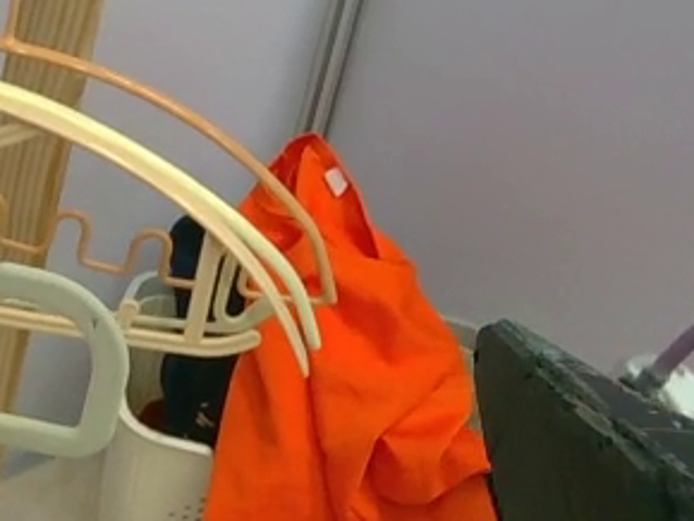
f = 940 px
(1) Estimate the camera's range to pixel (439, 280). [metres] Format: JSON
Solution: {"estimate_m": 1.009}
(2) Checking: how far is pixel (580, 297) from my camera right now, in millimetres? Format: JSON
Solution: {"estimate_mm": 925}
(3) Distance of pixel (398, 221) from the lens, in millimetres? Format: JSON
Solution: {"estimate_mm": 1020}
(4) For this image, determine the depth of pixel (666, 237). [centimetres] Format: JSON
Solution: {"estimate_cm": 86.8}
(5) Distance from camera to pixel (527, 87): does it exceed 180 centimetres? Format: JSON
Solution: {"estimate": false}
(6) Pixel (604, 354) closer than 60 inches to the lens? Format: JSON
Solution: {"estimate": true}
